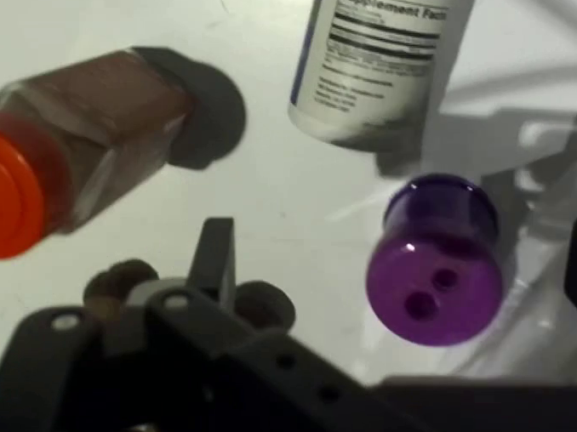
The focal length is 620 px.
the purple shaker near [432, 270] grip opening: 4.1cm.
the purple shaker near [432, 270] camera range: 20.2cm.
